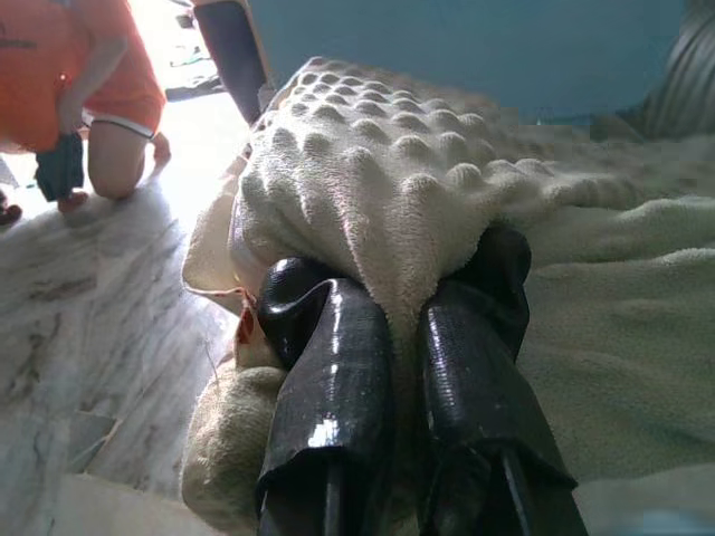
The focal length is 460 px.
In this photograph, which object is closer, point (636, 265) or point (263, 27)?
point (636, 265)

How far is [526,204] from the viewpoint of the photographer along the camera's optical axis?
0.372 ft

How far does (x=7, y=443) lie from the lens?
2.860 feet

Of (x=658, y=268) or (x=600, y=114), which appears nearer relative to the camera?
(x=658, y=268)

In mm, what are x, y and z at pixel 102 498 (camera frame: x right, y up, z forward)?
(-442, -388, 767)

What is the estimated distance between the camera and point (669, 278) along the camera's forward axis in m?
0.101

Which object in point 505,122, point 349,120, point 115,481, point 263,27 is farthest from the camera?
point 115,481

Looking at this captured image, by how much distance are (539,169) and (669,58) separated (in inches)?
14.91

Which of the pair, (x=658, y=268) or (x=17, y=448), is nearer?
(x=658, y=268)

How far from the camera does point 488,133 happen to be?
0.174 meters

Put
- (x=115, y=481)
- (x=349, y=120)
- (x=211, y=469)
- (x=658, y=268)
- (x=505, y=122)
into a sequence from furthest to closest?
1. (x=115, y=481)
2. (x=505, y=122)
3. (x=349, y=120)
4. (x=658, y=268)
5. (x=211, y=469)

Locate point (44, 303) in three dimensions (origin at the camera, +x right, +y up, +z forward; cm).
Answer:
(-82.0, -8.7, 116.3)

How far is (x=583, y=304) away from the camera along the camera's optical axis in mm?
103

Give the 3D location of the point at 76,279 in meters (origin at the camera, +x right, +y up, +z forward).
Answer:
(-0.770, -0.028, 1.216)

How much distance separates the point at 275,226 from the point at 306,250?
13mm

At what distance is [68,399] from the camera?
0.920 m

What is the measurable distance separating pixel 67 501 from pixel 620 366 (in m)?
0.957

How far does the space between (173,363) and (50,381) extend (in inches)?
10.72

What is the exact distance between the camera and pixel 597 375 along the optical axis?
9.2 cm

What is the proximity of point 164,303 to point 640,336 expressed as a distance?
3.708ft

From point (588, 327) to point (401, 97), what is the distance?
0.141 metres

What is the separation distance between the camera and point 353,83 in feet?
0.734

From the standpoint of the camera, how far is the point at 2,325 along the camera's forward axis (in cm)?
112.4
